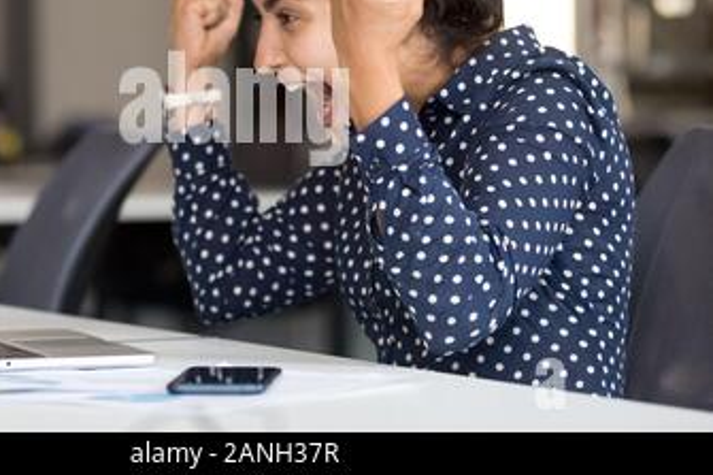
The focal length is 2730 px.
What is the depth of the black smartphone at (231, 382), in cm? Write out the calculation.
Opposite edges: (171, 380), (275, 379)
Real span parallel to the image plane ≈ 10.0 cm
Span in the image = √((275 - 171)² + (380 - 379)²) = 104 px
Depth = focal length · real span / span in the image = 2730 · 10.0 / 104 = 262.5 cm
